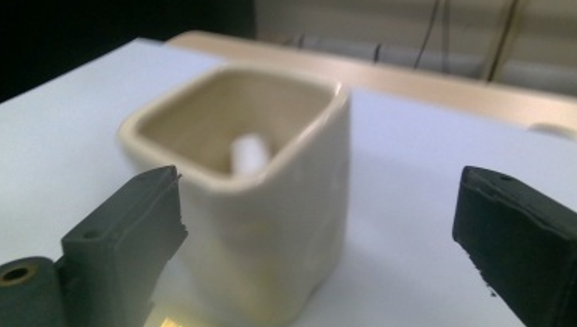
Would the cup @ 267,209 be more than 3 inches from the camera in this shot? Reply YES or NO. YES
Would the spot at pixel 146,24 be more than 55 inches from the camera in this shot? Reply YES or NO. NO
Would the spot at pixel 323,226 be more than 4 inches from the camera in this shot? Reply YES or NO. YES
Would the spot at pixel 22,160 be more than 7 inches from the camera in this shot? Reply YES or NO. YES
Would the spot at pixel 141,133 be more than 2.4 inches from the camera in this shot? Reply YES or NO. YES
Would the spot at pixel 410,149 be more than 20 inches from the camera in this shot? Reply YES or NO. NO
